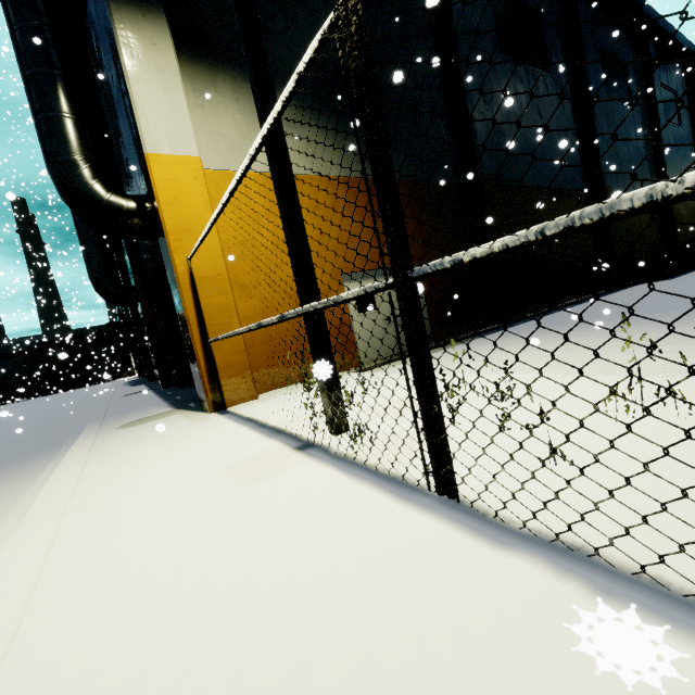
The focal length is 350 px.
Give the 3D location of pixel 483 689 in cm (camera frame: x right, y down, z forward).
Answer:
(42, 105, 106)

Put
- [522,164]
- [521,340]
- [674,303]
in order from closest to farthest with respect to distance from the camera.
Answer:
[521,340], [674,303], [522,164]

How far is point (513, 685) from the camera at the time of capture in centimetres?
106

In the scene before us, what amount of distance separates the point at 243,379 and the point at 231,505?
15.2 feet

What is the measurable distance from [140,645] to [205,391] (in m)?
5.53

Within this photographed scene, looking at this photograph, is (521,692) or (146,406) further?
(146,406)

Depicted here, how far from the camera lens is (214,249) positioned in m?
6.92

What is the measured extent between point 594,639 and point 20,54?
35.5 ft

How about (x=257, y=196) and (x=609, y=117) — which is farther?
(x=609, y=117)

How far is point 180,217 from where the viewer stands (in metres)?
6.61

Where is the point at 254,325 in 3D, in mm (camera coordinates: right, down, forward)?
(-1151, -276, 4309)

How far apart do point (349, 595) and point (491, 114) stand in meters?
16.2

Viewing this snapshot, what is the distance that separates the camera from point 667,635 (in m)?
1.11

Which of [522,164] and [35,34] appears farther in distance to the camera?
[522,164]

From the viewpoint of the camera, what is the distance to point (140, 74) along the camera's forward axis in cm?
637

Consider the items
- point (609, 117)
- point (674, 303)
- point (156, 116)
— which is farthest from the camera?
point (609, 117)

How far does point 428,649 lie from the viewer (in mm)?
1216

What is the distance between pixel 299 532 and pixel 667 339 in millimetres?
6410

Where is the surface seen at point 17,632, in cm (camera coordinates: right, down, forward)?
(-168, 145, 177)

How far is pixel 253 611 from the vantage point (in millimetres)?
1569

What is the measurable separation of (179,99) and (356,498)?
314 inches

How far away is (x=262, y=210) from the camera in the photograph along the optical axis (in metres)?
8.02

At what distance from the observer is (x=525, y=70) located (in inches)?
574
